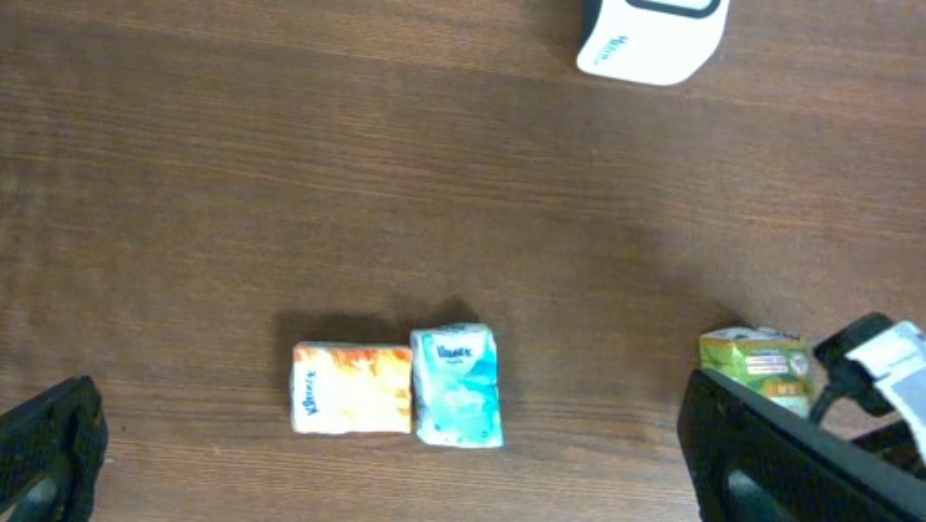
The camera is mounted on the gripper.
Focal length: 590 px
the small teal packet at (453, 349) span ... 73 millimeters.
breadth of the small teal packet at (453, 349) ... 51 millimeters.
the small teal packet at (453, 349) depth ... 371 millimeters.
